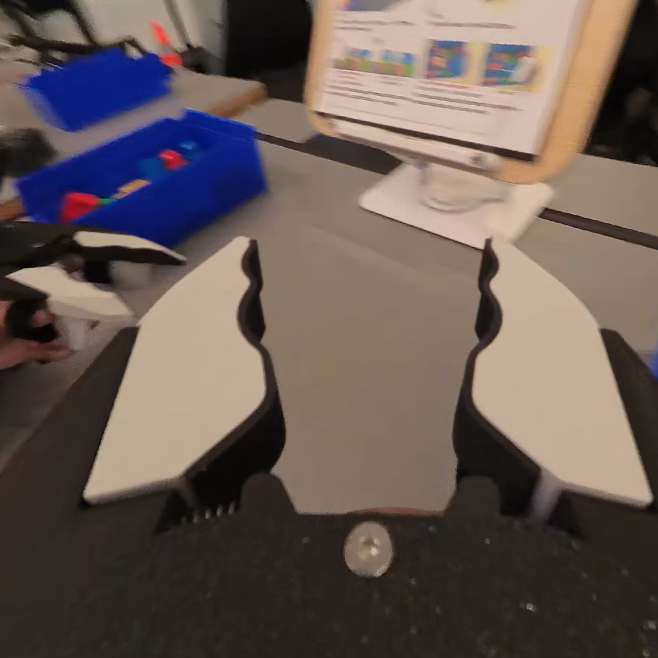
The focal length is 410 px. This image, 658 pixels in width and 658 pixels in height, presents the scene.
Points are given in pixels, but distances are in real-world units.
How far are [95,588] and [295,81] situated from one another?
1916mm

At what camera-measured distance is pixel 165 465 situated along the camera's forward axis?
69mm

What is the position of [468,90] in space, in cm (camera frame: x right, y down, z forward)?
(13.5, -23.0, 34.5)

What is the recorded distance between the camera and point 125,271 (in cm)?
41.3

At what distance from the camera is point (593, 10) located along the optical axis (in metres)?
0.263

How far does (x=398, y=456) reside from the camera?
32.9 cm

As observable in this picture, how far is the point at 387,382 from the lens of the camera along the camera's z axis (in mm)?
371

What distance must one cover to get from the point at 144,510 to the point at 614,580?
61mm

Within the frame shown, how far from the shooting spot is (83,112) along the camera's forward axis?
953 millimetres

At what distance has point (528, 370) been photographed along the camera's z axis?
0.076m

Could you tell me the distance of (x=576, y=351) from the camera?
0.079 meters

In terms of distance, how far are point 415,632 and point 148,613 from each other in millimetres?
29

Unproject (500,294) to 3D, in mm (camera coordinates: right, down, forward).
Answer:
(42, -9, 94)

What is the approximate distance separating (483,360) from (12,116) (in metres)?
1.563

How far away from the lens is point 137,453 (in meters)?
0.071

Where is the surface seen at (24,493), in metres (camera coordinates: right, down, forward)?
(-0.042, 0.022, 0.068)

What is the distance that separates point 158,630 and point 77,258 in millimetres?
416
